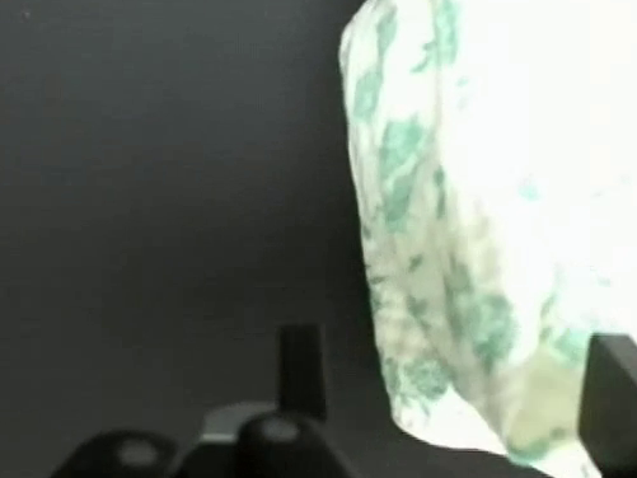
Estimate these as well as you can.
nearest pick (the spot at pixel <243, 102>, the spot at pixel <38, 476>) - The spot at pixel <243, 102>.
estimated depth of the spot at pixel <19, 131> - 28.3 cm.
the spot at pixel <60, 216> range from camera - 29.0 cm.
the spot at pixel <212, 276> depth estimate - 29.2 cm.
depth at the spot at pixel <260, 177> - 28.2 cm.
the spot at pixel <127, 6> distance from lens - 27.0 cm.
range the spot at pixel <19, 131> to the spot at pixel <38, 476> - 12.1 cm.
